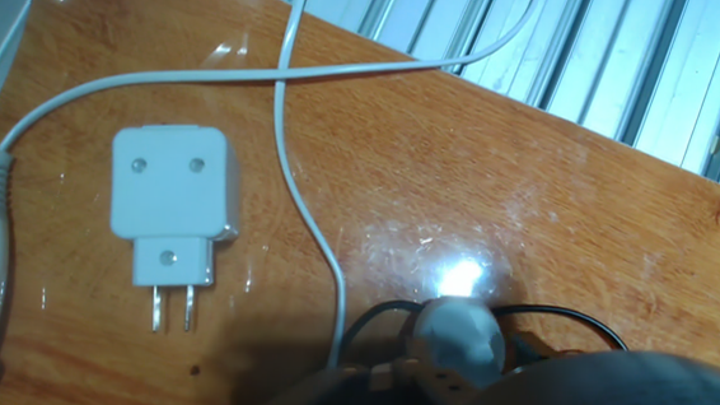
* **spatial distance the surface at column 322, row 45 to the surface at column 97, row 316 (cm):** 16
* **the surface at column 583, row 78 depth value (cm):** 29
* **the surface at column 322, row 45 depth value (cm):** 28
* **viewer distance to the surface at column 97, row 316 (cm):** 26
